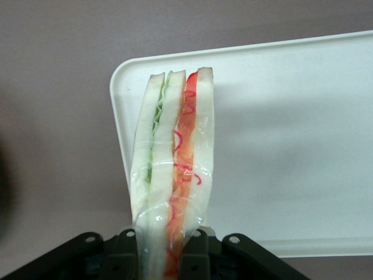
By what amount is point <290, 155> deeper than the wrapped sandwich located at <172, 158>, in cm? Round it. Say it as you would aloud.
Fifteen centimetres
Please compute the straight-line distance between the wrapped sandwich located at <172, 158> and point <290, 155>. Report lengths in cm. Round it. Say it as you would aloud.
Twenty centimetres
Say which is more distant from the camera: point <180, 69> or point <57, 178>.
Point <57, 178>
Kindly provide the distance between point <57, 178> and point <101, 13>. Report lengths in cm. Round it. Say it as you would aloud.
Twenty-two centimetres
